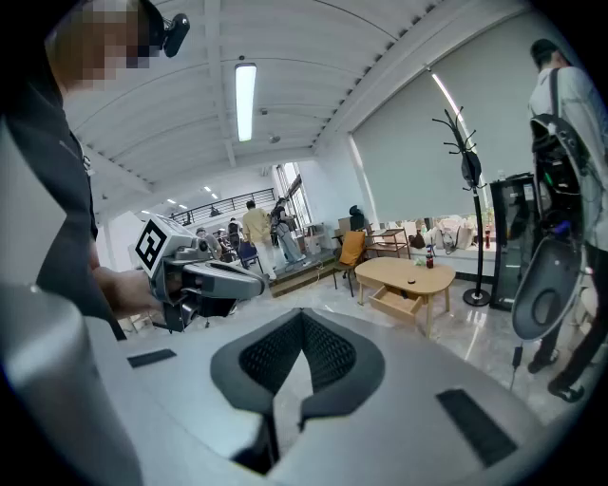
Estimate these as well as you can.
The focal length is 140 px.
<question>What's the distance from my viewpoint to pixel column 284, row 133? Roughly is fine.</question>
<answer>2.4 meters.</answer>
<question>Pixel column 218, row 131 — depth? Roughly is fine.</question>
<answer>Looks like 1.7 meters.</answer>
<question>Is pixel column 203, row 295 nearer the camera than pixel column 395, row 129 is? Return a boolean.</question>
<answer>true</answer>
<question>Please compare pixel column 367, row 201 and pixel column 245, row 292 and say which is nearer to the camera.</question>
<answer>Pixel column 245, row 292.</answer>
<question>What distance is there between pixel column 218, row 131 and pixel column 245, row 292? Roughly is fine.</question>
<answer>Estimated: 2.6 meters.</answer>
<question>Please give distance of pixel column 284, row 133 from pixel column 203, row 295. Roughly is fine.</question>
<answer>I'd say 3.1 meters.</answer>
<question>Is pixel column 357, row 181 less than 1 meter away from where the picture was taken? Return a boolean.</question>
<answer>false</answer>
<question>How long would a straight line from pixel column 367, row 201 to pixel column 395, row 129 be? Roughly is fine.</question>
<answer>About 1.3 meters, straight-line.</answer>
